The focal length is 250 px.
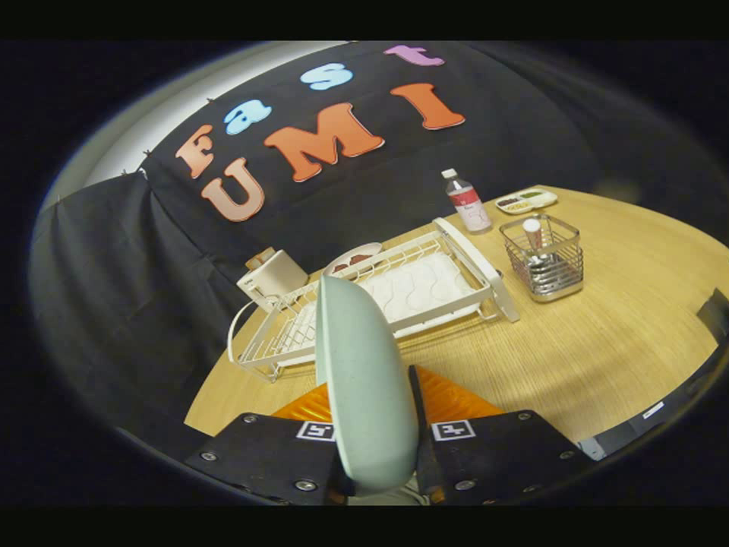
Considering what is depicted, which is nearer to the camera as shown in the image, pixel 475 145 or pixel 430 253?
pixel 430 253

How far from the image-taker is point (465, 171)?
0.697 meters

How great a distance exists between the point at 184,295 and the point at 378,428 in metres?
1.202

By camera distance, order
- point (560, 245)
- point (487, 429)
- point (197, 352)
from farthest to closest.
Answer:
1. point (197, 352)
2. point (560, 245)
3. point (487, 429)

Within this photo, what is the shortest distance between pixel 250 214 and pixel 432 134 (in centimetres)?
75.2

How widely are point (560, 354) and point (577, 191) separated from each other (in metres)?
0.863

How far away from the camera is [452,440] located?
0.057 m

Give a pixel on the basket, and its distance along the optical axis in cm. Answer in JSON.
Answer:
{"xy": [545, 262], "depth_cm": 24.6}

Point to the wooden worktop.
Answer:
(610, 342)

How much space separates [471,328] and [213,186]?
3.613 ft

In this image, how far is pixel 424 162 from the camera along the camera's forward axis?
0.707 m

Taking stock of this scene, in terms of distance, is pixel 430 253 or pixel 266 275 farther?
pixel 266 275

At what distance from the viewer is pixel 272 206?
2.873 feet

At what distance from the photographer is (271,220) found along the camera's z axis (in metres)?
0.910

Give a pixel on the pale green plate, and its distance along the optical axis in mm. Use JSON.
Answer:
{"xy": [361, 380], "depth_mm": 83}

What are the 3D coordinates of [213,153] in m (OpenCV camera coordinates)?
(-0.638, -0.581, 0.779)

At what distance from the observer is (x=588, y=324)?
7.05 inches

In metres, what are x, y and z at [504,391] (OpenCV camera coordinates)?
(0.131, 0.127, 0.182)

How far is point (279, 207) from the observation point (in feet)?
2.867

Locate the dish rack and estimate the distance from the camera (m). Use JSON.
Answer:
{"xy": [383, 296], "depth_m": 0.440}

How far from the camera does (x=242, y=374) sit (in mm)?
504
